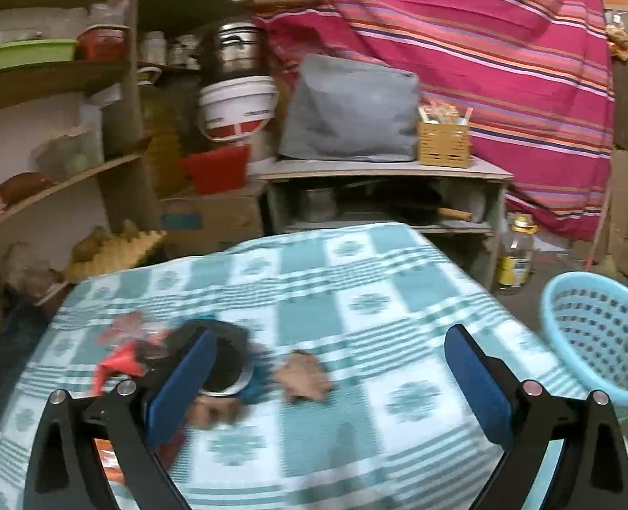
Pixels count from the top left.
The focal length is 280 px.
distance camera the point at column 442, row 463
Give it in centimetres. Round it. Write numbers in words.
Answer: Sixteen centimetres
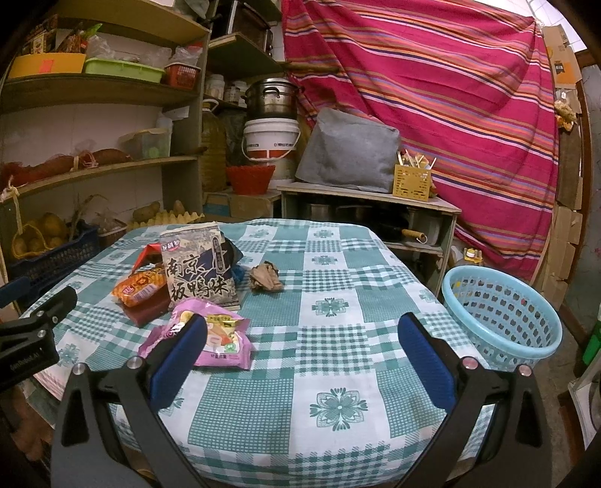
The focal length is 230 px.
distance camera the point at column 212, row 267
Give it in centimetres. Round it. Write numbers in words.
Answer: Twenty-eight centimetres
